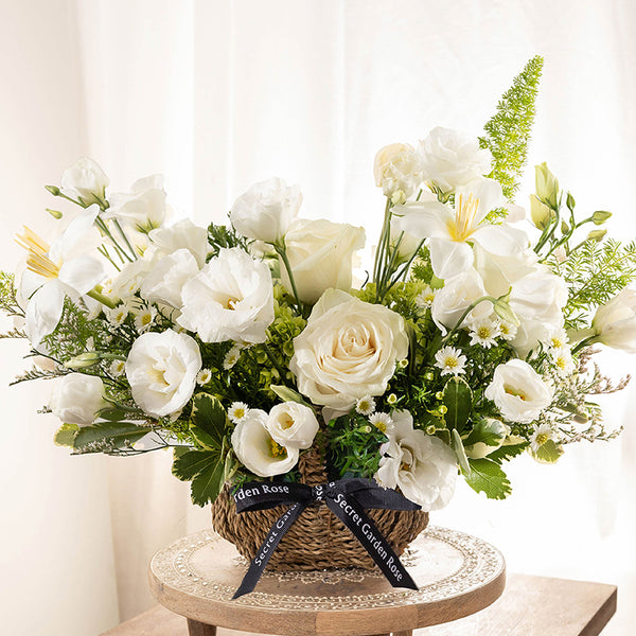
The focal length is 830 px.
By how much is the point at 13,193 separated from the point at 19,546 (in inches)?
24.4

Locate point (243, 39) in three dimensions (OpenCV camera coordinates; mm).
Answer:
(-142, -529, 1579)

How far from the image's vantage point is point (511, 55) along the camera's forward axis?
1450 millimetres

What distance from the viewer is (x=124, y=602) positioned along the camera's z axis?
170 cm

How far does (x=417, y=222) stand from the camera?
72cm

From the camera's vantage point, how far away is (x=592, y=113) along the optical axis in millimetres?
1399

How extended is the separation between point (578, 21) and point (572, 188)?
281mm

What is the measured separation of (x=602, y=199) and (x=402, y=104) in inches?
15.7

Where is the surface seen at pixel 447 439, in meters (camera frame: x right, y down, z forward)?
(0.12, 0.11, 0.74)

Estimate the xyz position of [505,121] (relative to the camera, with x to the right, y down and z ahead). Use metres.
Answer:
(0.19, -0.20, 0.85)

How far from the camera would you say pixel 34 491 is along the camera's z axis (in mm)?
1491

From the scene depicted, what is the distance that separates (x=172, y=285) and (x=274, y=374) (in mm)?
122

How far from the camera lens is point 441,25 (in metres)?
1.50

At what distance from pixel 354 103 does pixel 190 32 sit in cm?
38

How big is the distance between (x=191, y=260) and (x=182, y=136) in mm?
1003

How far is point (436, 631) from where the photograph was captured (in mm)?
1204

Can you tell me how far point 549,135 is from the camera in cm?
142

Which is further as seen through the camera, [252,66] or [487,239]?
[252,66]

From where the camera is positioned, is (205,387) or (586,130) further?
(586,130)

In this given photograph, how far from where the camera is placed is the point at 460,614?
78 cm

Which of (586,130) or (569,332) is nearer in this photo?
(569,332)
